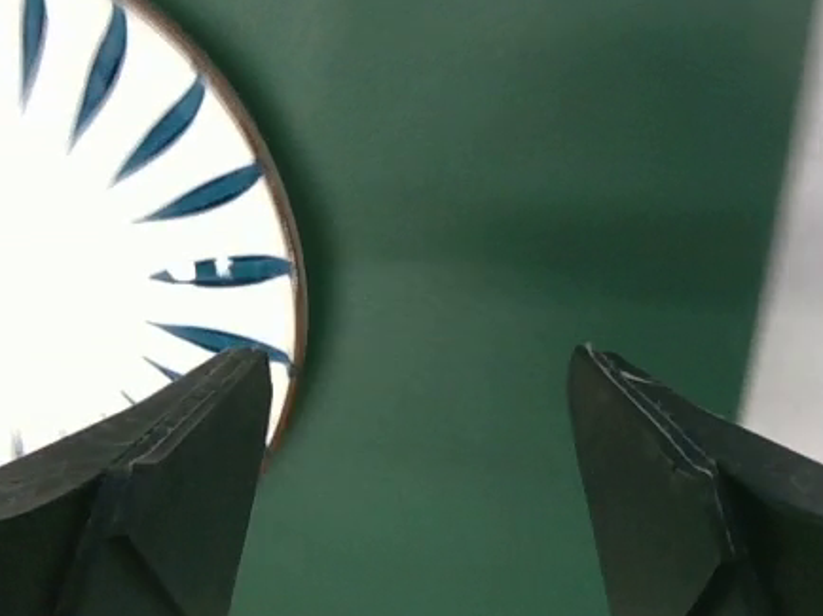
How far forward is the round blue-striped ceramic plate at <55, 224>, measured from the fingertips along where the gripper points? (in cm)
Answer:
7.3 centimeters.
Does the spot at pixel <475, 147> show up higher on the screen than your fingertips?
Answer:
Yes.
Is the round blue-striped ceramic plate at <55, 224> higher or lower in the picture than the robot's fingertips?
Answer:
Higher.
